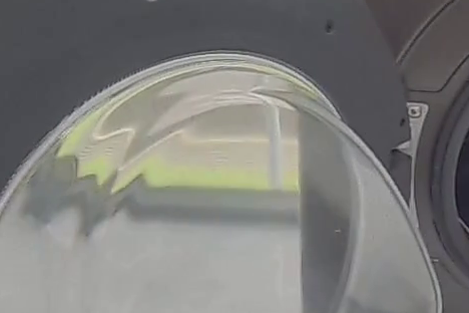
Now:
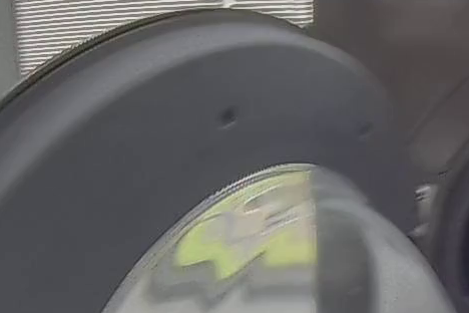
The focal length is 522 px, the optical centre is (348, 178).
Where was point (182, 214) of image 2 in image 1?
[105, 87]
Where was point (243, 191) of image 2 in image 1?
[176, 72]
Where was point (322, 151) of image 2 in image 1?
[273, 43]
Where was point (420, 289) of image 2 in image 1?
[381, 199]
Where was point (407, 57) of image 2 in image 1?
out of view
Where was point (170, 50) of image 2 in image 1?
out of view
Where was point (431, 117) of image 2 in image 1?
[426, 32]
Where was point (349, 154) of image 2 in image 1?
[312, 52]
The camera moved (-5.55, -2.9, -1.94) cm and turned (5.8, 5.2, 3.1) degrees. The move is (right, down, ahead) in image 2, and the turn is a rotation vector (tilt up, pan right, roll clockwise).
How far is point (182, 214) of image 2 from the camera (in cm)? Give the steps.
Match in image 1: (105, 87)
Lens distortion: too large to triangulate
Depth by eye: about 23.1 cm
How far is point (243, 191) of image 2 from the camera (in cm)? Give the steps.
Match in image 1: (176, 72)
Lens distortion: too large to triangulate
Depth by eye: about 26.1 cm
